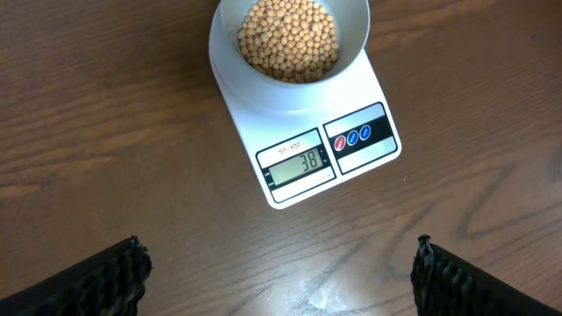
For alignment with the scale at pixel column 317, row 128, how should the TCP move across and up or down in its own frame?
right 3.4 centimeters, down 2.7 centimeters
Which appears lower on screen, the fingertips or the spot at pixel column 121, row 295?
the spot at pixel column 121, row 295
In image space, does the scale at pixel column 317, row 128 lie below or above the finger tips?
above
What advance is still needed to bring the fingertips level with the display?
approximately 18.4 centimeters
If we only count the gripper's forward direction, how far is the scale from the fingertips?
approximately 19.9 centimeters
